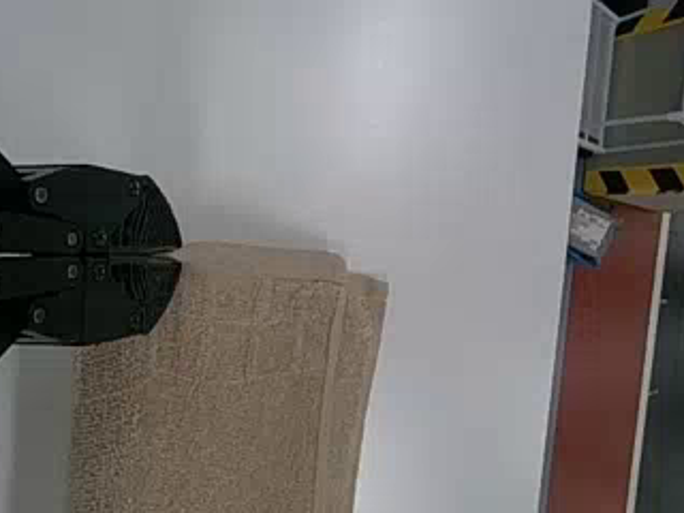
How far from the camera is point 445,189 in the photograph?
33.4 centimetres

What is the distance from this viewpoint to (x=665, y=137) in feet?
5.527

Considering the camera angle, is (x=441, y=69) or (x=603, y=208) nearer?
(x=441, y=69)

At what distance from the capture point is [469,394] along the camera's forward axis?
37.0 cm

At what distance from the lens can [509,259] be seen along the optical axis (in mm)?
383

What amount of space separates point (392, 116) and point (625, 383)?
8.642ft

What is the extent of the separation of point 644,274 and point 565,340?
0.777 m

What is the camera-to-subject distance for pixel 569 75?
410mm

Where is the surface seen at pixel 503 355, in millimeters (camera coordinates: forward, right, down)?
(391, 136, 84)

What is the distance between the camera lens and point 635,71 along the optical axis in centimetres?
180.7

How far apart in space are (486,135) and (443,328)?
0.492 ft

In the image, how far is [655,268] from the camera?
8.108 ft

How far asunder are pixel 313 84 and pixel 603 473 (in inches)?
107.73

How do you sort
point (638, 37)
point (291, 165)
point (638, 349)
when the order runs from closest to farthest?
point (291, 165) → point (638, 37) → point (638, 349)

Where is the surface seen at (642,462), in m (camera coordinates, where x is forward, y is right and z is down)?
(2.607, 1.689, 1.162)

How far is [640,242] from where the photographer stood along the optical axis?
234.7 centimetres

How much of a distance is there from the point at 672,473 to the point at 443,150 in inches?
138.97

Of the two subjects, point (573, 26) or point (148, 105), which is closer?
point (148, 105)

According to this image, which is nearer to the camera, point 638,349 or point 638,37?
point 638,37

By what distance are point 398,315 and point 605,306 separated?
222.8 cm

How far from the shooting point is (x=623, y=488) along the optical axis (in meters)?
2.481

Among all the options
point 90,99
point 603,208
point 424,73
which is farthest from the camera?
point 603,208

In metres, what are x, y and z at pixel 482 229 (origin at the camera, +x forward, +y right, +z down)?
(0.360, 0.108, -0.021)
